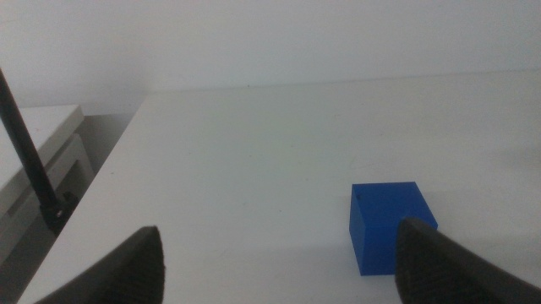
Prompt: Would tapping the dark rod @ (x=12, y=118) from the right move it closer to the middle of the image?
Response: no

Prompt: If the blue cube @ (x=387, y=202) were knocked straight sideways toward the farther of the photo's left and right edges, which edge would it head for, right or left?
Response: left

Prompt: After mirroring the image left-to-right, which would appear higher, the dark rod @ (x=12, y=118) or the blue cube @ (x=387, y=202)?
Response: the dark rod

Prompt: If image x increased to the left instead, would the x of the blue cube @ (x=387, y=202) minus the x of the dark rod @ (x=12, y=118) be positive or negative?
Response: negative

